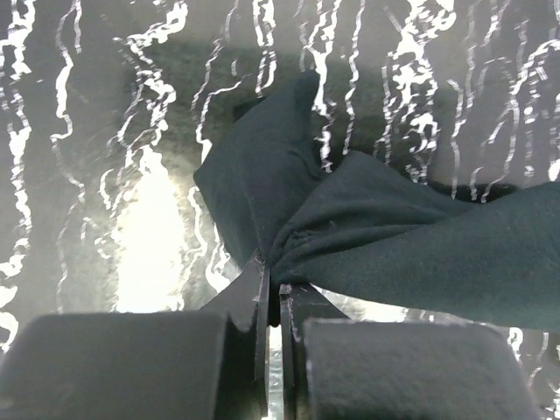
<question>What is the distance between the spot at column 121, row 252 and the spot at column 511, row 25, measured point to point? Report lengths in centimetres.</question>
<answer>~50.1 cm</answer>
<question>Estimate the camera's range to the spot at column 284, row 282. Report lengths in centimetres.</question>
<answer>~10.5 cm</answer>
<question>Is distance camera to the spot at column 121, row 252 smaller than 80 cm? (Y/N)</question>
<answer>Y</answer>
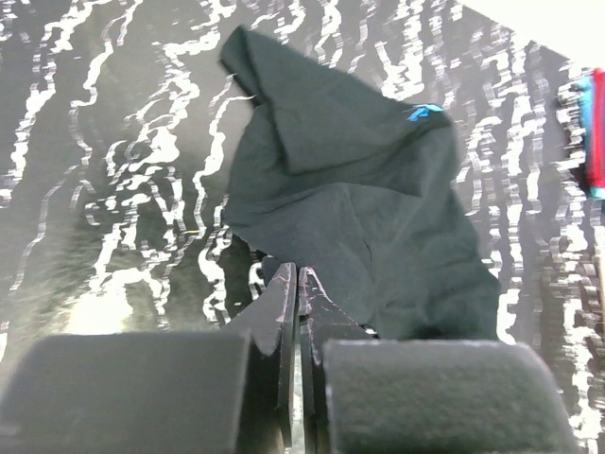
<question>What is the distance between the spot at column 441, row 87 and the spot at column 497, row 100, measured point to point? Report lengths in centimetres.</question>
<answer>~10.7 cm</answer>
<question>Estimate the camera's range to the spot at column 497, row 100. Report lengths in centimetres.</question>
<answer>~57.7 cm</answer>
<question>Is distance camera to the spot at column 24, row 302 smaller than 10 cm? (Y/N)</question>
<answer>N</answer>
